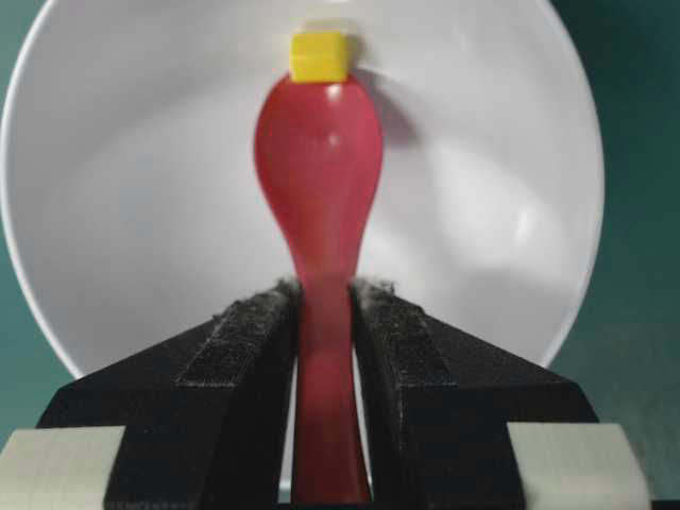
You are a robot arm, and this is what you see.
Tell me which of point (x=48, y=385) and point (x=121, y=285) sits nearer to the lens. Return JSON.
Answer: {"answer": "point (x=121, y=285)"}
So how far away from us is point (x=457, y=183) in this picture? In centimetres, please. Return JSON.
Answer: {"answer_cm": 20.7}
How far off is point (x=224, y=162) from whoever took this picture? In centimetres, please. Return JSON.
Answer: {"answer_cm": 22.3}
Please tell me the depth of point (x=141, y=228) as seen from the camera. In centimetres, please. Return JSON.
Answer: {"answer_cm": 21.0}
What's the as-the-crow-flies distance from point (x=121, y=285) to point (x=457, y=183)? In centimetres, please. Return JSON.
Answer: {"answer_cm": 10.4}
